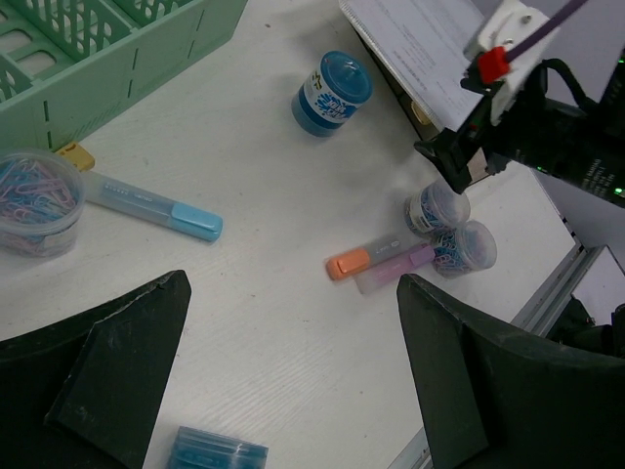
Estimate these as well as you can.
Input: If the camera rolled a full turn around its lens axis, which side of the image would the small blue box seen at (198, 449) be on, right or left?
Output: Left.
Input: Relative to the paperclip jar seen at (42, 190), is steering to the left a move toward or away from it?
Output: Toward.
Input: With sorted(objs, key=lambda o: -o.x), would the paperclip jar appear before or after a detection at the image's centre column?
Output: After.
